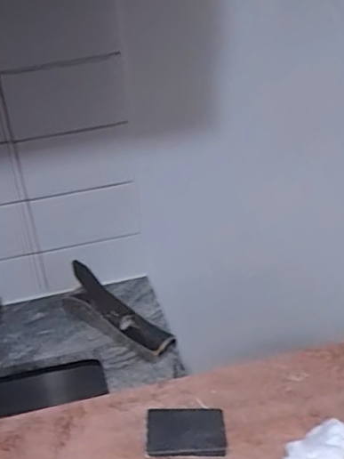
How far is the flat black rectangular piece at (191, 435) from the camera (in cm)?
63.9
